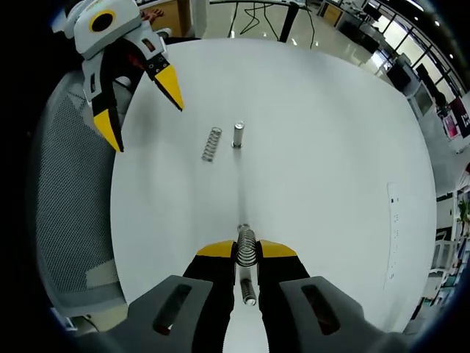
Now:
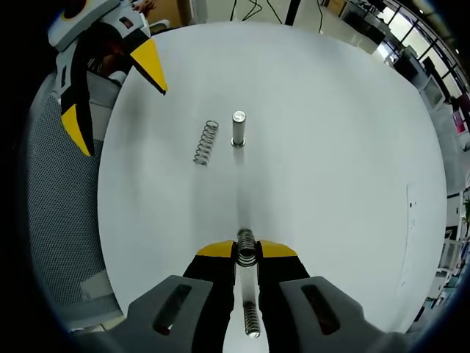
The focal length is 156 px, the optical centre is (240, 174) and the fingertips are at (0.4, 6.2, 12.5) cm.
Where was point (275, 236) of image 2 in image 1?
[272, 234]
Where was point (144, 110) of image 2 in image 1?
[155, 115]
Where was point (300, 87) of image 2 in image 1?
[291, 99]
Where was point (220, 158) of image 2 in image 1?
[223, 159]
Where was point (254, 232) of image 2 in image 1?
[252, 228]
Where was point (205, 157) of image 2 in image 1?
[211, 156]
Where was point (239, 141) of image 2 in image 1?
[238, 143]
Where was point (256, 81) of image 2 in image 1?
[253, 94]
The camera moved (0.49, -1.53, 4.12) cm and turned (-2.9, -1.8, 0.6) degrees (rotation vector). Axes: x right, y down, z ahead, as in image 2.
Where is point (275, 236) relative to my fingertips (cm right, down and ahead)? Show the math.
In image 1: (272, 234)
Lens distortion: too large to triangulate
Depth ≈ 16.0 cm
Right of the camera ≈ 3.8 cm
Down from the camera ≈ 6.9 cm
From the fingertips = (right, down, depth) - fingertips = (3.8, 6.9, 16.0) - (0.4, 6.2, 12.5) = (3.4, 0.7, 3.5) cm
Between the fingers? no
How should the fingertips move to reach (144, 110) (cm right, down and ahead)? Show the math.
In image 1: (155, 115)
Lens distortion: too large to triangulate
Depth ≈ 18.8 cm
Right of the camera ≈ -14.6 cm
Down from the camera ≈ -9.6 cm
From the fingertips = (right, down, depth) - fingertips = (-14.6, -9.6, 18.8) - (0.4, 6.2, 12.5) = (-15.0, -15.8, 6.3) cm
Between the fingers? no
